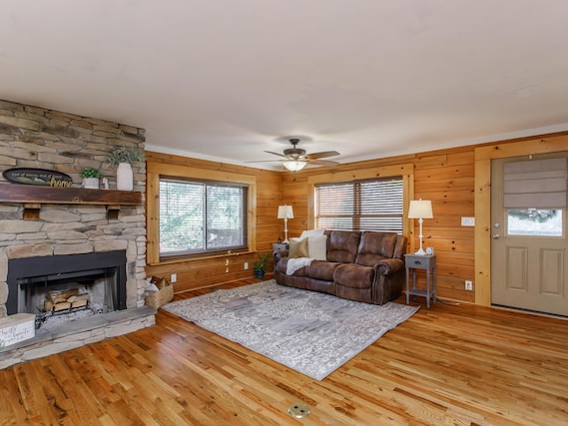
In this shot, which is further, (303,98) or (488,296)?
(488,296)

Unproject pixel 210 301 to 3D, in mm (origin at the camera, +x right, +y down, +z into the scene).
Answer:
(-1068, 1291, 4524)

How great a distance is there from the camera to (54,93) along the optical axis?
2.82 metres

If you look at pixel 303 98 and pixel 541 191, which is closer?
pixel 303 98

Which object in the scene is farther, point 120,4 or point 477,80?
point 477,80

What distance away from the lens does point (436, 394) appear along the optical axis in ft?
7.21

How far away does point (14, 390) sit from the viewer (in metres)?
2.35

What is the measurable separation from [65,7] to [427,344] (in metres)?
3.76

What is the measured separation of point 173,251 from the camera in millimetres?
5155

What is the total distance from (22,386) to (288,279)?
3.61 meters

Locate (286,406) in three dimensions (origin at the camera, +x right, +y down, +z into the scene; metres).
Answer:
(0.02, 1.32, 2.11)

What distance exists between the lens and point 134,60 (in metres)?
2.21

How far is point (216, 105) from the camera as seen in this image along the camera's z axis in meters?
3.08

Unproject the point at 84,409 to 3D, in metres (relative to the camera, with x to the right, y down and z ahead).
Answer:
(-1.34, 1.32, 2.11)

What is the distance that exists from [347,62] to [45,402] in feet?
10.5

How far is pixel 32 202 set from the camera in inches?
118

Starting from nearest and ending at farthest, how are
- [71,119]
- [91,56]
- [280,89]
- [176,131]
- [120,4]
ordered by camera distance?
1. [120,4]
2. [91,56]
3. [280,89]
4. [71,119]
5. [176,131]

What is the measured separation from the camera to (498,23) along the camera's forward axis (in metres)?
1.73

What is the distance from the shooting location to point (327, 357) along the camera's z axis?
276cm

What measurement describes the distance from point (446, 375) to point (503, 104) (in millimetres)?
2570

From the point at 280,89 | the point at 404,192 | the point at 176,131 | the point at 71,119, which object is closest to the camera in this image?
the point at 280,89

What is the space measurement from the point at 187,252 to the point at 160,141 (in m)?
1.89

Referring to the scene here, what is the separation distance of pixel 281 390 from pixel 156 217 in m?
3.47
